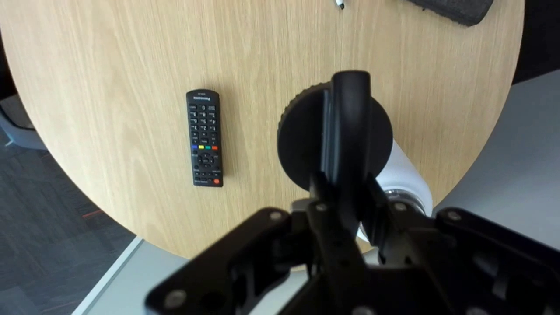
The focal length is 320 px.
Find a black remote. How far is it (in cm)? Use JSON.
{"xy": [203, 99], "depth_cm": 48.6}
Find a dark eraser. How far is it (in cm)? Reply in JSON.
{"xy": [465, 15], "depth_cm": 41.5}
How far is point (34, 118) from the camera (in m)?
0.55
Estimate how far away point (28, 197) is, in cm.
150.7
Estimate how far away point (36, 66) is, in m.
0.52
